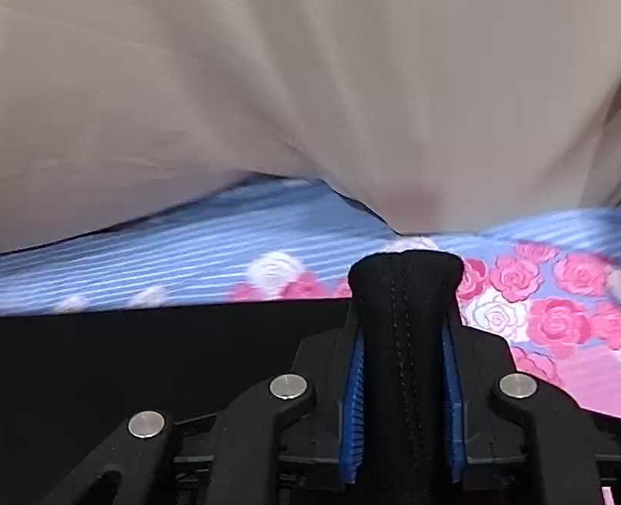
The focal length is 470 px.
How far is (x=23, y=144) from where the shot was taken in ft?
0.878

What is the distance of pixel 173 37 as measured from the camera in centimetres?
22.2

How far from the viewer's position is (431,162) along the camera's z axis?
0.841 ft

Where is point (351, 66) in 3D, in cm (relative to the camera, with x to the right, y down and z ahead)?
(1.9, -9.1, 21.9)

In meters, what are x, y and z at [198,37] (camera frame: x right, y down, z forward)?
(-0.062, -0.108, 0.222)

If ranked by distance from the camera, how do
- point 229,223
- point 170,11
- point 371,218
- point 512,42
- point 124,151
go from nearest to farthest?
point 512,42 → point 170,11 → point 124,151 → point 371,218 → point 229,223

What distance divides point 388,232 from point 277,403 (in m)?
0.259

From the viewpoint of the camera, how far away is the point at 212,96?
0.837 feet

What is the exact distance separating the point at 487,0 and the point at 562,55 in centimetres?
4.9

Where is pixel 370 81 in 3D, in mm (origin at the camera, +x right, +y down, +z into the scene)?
(29, -85, 223)

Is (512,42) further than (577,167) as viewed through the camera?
No

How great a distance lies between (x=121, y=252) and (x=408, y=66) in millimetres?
310

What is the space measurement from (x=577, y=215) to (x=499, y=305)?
0.083m

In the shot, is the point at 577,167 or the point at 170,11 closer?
the point at 170,11

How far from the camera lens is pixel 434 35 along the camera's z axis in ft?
0.636

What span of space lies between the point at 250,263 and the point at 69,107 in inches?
6.72

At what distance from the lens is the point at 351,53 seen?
0.213 m

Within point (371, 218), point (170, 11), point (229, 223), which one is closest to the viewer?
point (170, 11)

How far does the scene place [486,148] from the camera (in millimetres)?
240

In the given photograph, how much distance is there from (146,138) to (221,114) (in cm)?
5.3

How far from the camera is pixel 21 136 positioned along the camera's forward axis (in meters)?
0.262

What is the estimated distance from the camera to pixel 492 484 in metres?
0.069

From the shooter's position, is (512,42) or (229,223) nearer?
(512,42)
